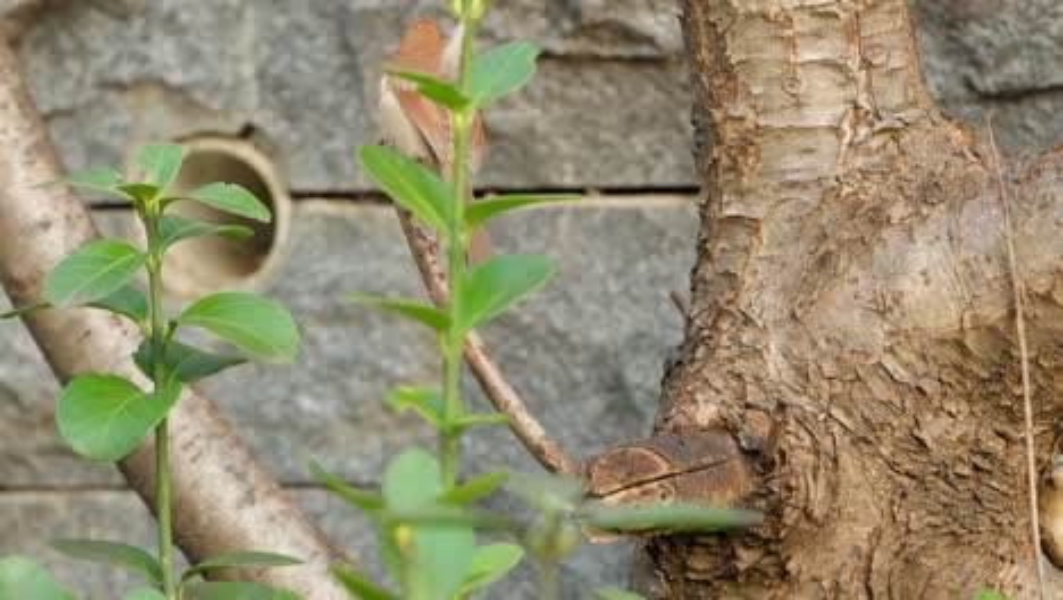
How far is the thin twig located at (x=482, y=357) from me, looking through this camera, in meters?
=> roughly 0.889 m
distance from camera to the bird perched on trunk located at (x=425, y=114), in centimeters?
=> roughly 102.5 cm
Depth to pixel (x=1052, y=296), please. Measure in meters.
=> roughly 0.775 m
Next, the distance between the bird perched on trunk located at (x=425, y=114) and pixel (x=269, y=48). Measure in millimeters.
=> roughly 228 mm
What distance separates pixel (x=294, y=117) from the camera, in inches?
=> roughly 48.2 in
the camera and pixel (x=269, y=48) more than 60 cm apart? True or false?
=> true
